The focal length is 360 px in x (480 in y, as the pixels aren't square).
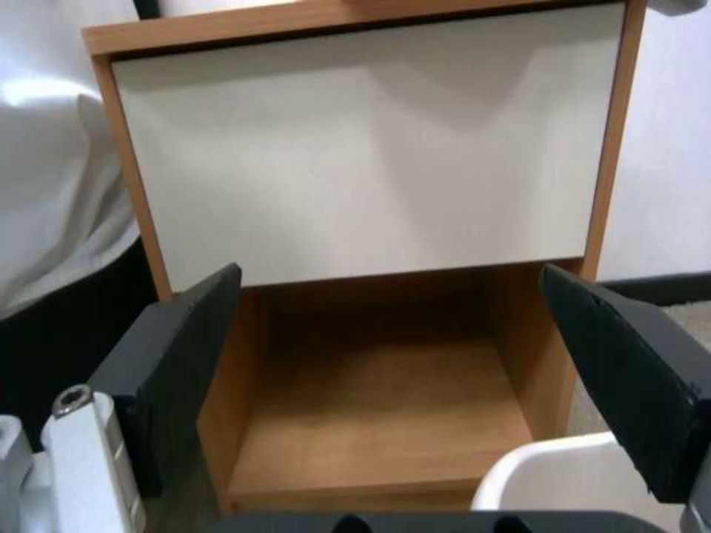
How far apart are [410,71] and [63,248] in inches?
11.68

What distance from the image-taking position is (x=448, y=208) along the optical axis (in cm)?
28.3

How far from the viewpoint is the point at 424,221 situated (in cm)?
28.7

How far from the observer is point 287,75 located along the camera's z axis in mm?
247

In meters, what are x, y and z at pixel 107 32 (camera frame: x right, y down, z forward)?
(-0.158, -0.112, 0.229)

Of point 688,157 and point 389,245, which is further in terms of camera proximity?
point 688,157

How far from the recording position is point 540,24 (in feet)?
0.778

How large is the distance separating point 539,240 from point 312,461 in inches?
12.50

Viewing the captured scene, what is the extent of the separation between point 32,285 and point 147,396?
11.58 inches

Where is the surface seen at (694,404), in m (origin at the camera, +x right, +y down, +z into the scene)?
(0.063, 0.019, 0.067)

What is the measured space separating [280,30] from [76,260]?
0.771 ft

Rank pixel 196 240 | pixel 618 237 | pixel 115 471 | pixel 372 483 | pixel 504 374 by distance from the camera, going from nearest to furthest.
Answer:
1. pixel 115 471
2. pixel 196 240
3. pixel 372 483
4. pixel 504 374
5. pixel 618 237

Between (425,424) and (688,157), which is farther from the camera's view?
(688,157)

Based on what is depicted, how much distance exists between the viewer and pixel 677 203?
0.626 metres

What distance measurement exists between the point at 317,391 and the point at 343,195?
30.4 cm

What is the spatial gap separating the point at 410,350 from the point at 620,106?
371 millimetres

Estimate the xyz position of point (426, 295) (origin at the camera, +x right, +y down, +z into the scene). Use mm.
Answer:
(129, 39, 658)

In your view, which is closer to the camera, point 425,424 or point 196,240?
point 196,240

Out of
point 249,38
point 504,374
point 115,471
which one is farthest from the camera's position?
point 504,374

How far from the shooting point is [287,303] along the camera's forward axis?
0.658 meters

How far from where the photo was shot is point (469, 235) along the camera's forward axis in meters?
0.291

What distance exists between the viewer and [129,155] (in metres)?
0.270

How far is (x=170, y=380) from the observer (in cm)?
8.1
